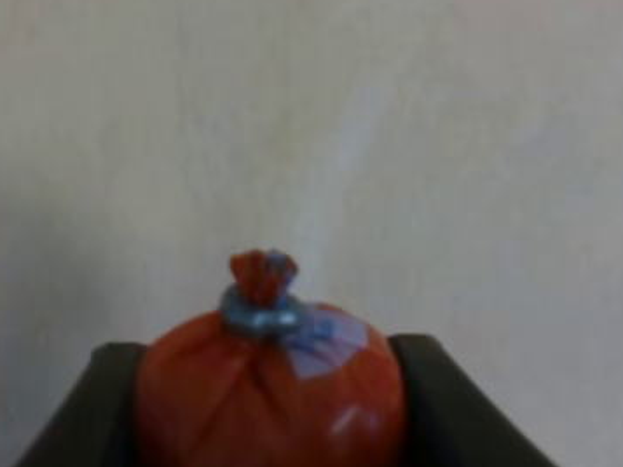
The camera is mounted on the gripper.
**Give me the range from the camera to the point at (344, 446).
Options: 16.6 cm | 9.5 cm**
9.5 cm

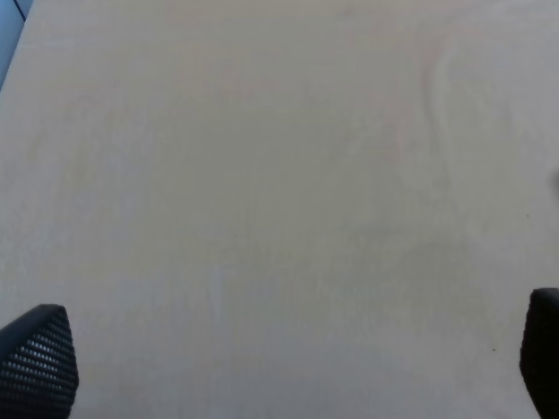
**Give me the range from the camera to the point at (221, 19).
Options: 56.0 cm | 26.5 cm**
56.0 cm

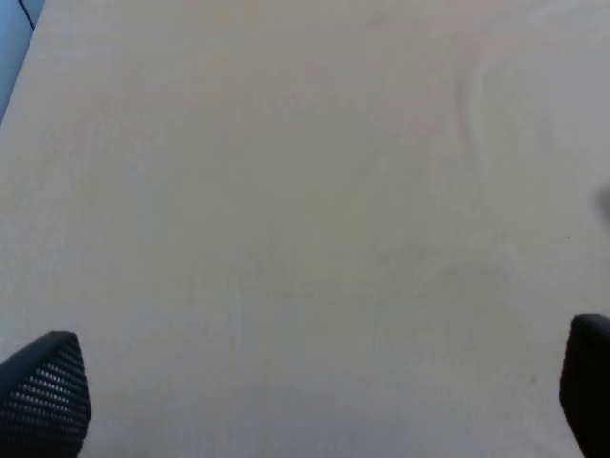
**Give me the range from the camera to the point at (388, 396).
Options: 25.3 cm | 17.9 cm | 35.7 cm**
35.7 cm

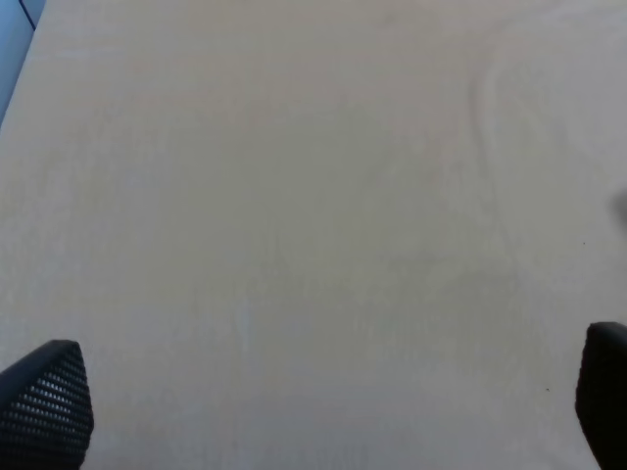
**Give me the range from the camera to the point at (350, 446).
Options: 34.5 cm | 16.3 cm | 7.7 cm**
34.5 cm

